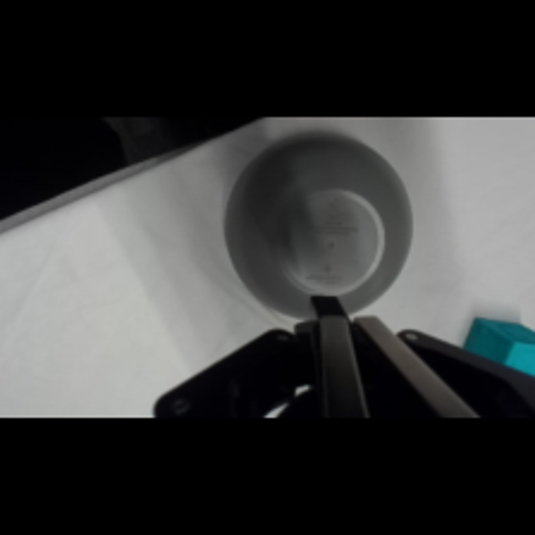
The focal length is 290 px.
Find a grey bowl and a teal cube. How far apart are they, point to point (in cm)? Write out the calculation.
Grey bowl: pixel (314, 213), depth ≈ 21.9 cm
Teal cube: pixel (507, 345), depth ≈ 27.2 cm
Gap in the image plane ≈ 22.2 cm
Depth gap = 27.2 − 21.9 = 5.3 cm
Total distance = √(gap in the image plane² + depth gap²) = √(22.2² + 5.3²) = 22.8 cm
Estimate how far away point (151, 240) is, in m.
0.28
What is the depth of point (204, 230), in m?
0.27
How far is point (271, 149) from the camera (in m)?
0.24
